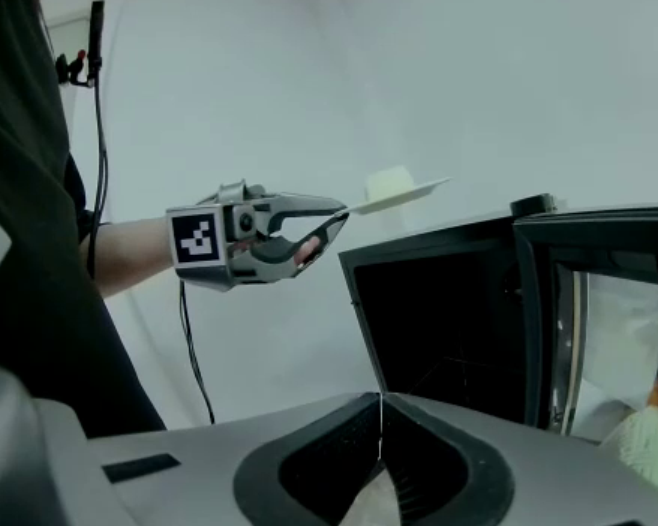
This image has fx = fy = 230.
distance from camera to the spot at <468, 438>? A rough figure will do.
0.05 meters
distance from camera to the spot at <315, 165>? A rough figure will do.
0.82 meters
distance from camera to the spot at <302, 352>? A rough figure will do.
0.72 meters
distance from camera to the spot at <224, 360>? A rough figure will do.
0.61 meters
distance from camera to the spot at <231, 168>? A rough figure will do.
0.69 meters
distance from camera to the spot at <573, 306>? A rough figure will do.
0.11 meters
